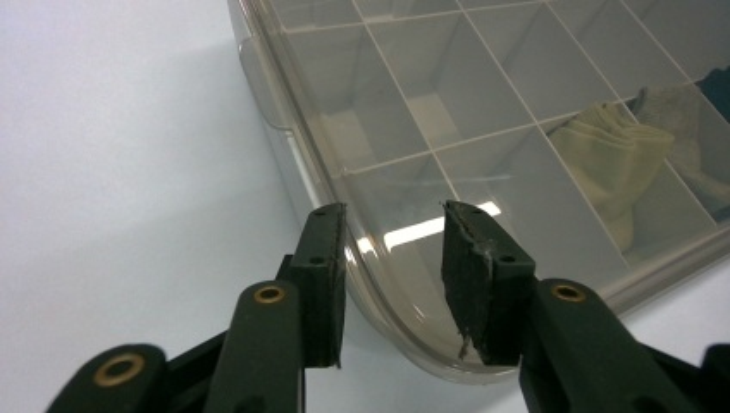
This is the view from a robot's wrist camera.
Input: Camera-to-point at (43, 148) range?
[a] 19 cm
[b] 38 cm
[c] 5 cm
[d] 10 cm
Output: [a] 19 cm
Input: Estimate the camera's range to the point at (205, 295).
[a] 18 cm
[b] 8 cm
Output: [a] 18 cm
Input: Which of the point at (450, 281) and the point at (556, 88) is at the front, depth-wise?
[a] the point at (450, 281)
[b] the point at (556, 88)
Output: [a] the point at (450, 281)
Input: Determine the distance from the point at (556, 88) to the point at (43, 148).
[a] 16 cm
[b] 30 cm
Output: [b] 30 cm
